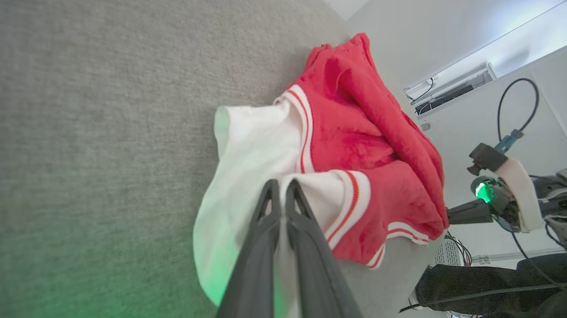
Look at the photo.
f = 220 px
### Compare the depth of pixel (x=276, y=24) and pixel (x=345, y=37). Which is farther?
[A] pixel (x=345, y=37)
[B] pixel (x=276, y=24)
A

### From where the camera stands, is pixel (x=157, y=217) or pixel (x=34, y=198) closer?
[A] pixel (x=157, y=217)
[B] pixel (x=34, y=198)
B

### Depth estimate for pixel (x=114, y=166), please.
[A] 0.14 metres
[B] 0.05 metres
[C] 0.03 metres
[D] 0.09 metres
D

